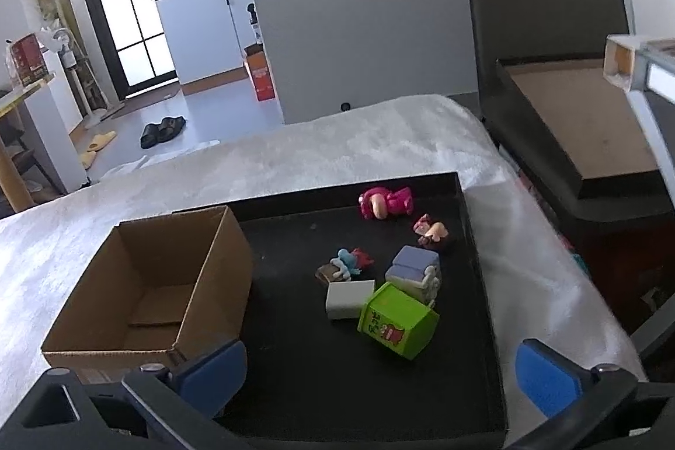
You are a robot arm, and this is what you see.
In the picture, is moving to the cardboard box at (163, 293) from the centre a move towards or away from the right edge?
Away from.
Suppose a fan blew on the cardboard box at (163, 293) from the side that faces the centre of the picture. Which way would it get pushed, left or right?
Left.
